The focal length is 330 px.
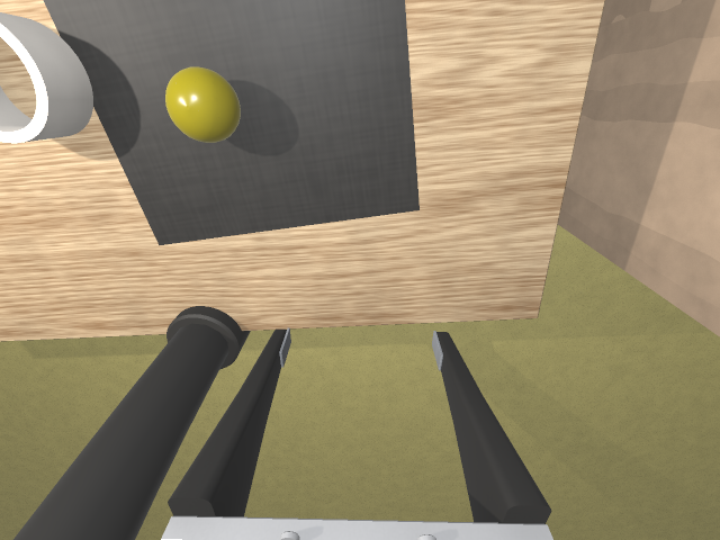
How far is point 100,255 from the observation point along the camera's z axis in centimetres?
37.9

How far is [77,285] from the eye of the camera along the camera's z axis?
0.398 metres

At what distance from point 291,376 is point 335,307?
3.731ft

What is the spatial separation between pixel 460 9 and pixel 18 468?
282.9cm

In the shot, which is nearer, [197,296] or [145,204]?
[145,204]

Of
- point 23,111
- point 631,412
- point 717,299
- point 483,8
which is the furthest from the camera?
point 631,412

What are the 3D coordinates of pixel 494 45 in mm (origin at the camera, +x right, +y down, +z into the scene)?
(112, -186, 274)

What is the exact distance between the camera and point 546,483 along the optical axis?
1.733 meters

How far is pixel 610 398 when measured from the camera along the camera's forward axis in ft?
4.695

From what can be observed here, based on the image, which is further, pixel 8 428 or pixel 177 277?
pixel 8 428

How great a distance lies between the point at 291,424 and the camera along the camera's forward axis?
5.174 ft

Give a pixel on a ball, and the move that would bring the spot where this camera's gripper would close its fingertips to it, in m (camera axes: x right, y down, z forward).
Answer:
[203, 105], offset (-0.121, -0.160, 0.082)

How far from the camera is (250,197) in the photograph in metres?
0.341

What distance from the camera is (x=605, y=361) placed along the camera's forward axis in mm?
1335

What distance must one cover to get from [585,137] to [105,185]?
715 millimetres

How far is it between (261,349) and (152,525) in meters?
1.720

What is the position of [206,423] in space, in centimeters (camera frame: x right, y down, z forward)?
(-74.2, 74.2, 159.3)

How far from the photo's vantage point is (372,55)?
0.280 metres
